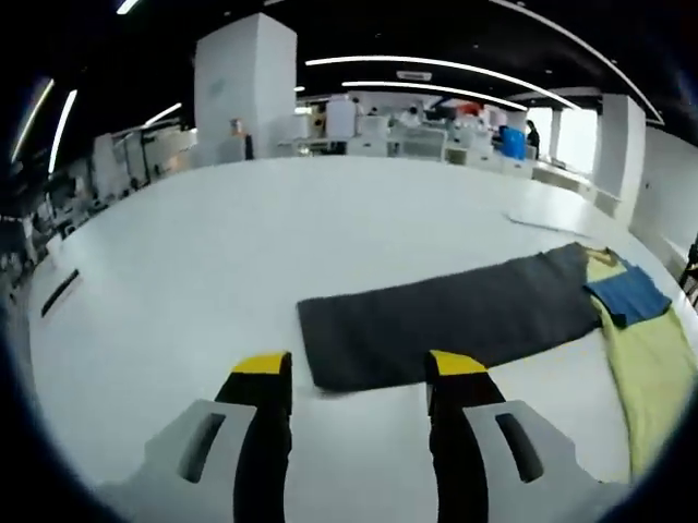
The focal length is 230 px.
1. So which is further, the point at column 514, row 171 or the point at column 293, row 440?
The point at column 514, row 171 is farther.
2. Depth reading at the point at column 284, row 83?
Its depth is about 2.28 meters.
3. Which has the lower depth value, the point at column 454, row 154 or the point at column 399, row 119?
The point at column 454, row 154 sits closer.
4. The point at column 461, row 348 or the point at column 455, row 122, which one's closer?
The point at column 461, row 348 is the nearer one.
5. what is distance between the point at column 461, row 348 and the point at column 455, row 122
They're about 6.26 meters apart.
